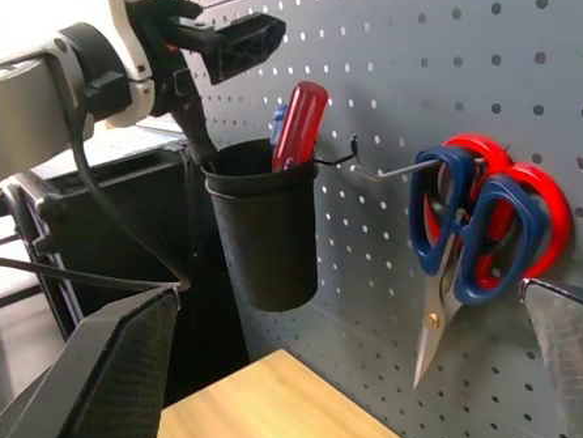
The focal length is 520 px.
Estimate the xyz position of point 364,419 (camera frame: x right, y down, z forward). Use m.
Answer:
(0.072, 0.200, 0.500)

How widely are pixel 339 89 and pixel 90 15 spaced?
0.17 m

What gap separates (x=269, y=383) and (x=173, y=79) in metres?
0.39

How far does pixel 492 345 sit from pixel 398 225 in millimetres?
102

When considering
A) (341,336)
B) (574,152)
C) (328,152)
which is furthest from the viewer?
(341,336)

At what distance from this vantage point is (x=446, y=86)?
11.49 inches

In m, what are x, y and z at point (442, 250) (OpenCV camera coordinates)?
(0.088, 0.019, 0.299)

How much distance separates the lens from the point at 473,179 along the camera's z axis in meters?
0.27

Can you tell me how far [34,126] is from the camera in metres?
0.24

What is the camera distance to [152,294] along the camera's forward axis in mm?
96

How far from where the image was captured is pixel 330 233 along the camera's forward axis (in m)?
0.45

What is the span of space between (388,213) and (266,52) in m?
0.14

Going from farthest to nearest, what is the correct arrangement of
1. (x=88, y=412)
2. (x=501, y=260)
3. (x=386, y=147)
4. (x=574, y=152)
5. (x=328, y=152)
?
(x=328, y=152), (x=386, y=147), (x=501, y=260), (x=574, y=152), (x=88, y=412)

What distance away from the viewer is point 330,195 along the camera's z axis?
431 mm

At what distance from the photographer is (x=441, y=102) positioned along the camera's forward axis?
0.981 ft

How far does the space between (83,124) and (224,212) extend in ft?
0.41

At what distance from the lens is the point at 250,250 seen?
0.38 m

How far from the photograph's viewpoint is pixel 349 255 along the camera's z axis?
435 mm

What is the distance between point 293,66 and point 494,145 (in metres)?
0.19

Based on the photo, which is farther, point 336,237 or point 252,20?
point 336,237

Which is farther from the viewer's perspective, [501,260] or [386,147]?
[386,147]

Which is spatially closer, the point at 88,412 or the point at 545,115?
the point at 88,412

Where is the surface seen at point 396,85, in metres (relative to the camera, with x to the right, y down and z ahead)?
(0.065, -0.082, 0.324)
